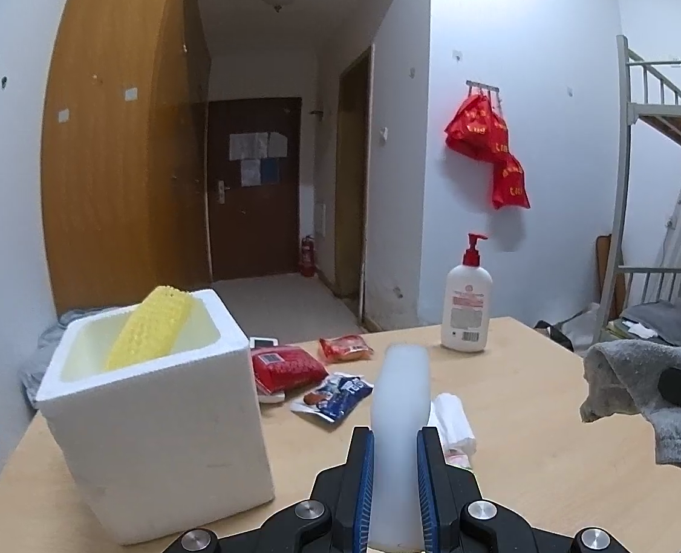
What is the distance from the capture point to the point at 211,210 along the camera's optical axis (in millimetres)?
3931

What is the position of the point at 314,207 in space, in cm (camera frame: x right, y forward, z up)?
(-30.4, 415.0, 77.8)

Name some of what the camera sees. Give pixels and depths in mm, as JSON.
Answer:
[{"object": "bench", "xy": [542, 495], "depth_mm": 272}]

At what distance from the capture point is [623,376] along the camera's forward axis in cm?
15.2

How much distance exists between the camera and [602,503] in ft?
0.80

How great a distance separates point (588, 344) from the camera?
70.52 inches

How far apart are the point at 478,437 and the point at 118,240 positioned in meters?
1.67

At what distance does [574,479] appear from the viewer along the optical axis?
0.932 ft

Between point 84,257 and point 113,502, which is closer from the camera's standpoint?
point 113,502

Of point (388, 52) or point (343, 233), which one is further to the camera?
point (343, 233)

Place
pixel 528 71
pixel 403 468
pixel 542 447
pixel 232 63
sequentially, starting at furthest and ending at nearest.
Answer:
pixel 232 63 > pixel 528 71 > pixel 542 447 > pixel 403 468

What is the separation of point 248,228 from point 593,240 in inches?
132.82

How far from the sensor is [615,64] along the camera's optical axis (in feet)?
5.89

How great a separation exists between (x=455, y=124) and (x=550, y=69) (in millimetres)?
861

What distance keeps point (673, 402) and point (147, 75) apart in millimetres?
1901

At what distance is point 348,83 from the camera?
284.1 centimetres

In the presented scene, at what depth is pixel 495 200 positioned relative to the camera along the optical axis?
1754mm

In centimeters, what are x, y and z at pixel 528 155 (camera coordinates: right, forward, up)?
(99.0, 179.1, 71.1)
